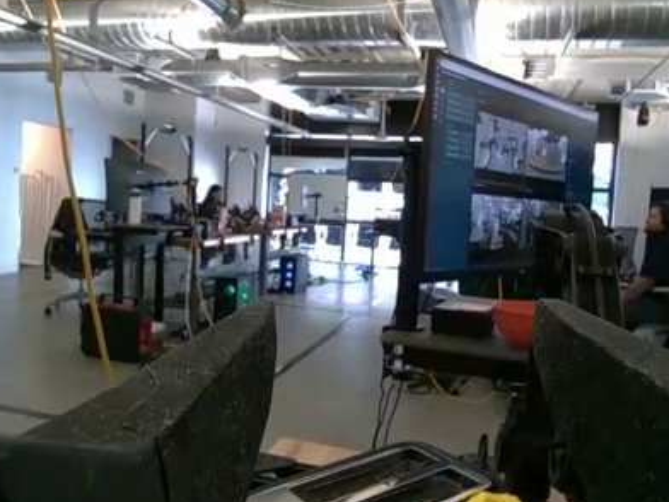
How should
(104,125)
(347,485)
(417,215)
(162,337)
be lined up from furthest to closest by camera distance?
(104,125)
(162,337)
(417,215)
(347,485)

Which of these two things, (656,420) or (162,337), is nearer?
(656,420)

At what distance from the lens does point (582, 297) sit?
1.498ft

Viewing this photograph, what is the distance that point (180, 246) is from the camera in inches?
172.57

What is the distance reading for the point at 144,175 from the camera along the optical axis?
4.29 metres

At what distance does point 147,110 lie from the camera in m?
5.41

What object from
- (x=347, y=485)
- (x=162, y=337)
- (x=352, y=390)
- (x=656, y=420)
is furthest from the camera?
(x=162, y=337)

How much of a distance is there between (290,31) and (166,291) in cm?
226.9

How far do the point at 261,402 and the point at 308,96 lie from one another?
216.63 inches

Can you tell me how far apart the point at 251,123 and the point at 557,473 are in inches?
209.49

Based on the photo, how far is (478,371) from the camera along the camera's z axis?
3.337ft

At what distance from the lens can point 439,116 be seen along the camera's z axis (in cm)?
96.9

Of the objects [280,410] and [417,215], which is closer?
[417,215]

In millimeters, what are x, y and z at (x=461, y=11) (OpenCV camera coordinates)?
(737, -1389, 3125)

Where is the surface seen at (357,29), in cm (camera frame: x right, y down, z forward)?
(17.6, -167.6, 413.6)

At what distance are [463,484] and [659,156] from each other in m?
5.64

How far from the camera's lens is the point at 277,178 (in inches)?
211.08

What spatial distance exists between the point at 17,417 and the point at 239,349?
337.7 centimetres

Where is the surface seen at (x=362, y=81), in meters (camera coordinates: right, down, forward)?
(0.263, -1.575, 5.076)

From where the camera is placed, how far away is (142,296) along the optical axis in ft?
14.07

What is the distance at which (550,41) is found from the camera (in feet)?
12.54

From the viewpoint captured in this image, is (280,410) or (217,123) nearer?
(280,410)

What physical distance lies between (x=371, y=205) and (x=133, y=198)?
210.5cm
